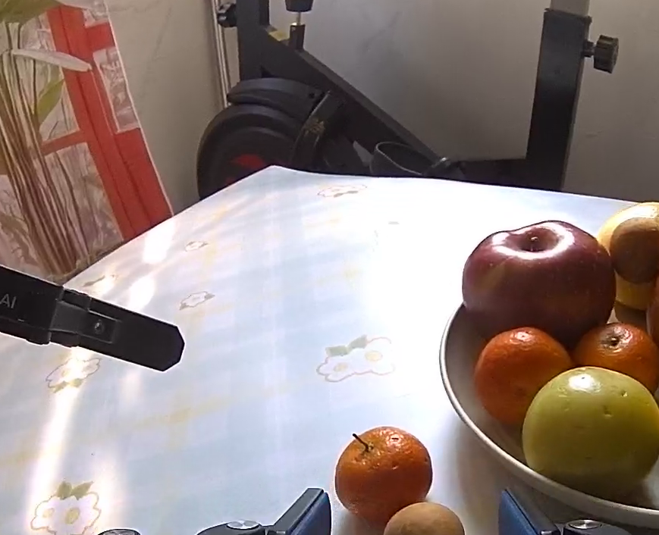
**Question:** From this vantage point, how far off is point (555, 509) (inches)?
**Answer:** 6.8 in

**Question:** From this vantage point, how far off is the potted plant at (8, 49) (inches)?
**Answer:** 27.8 in

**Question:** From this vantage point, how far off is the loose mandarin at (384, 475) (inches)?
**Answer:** 7.1 in

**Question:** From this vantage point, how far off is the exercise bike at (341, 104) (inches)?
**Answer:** 38.1 in

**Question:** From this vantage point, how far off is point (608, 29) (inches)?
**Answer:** 34.3 in

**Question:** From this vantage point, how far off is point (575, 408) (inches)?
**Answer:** 6.3 in

